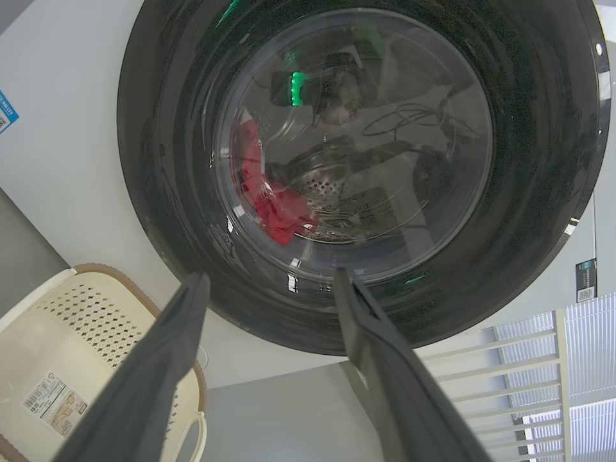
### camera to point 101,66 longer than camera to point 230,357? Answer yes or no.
no

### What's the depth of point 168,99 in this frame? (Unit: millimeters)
280 mm

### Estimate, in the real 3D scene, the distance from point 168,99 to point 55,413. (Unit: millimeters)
422 mm

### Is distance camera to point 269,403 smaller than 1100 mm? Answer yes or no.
yes

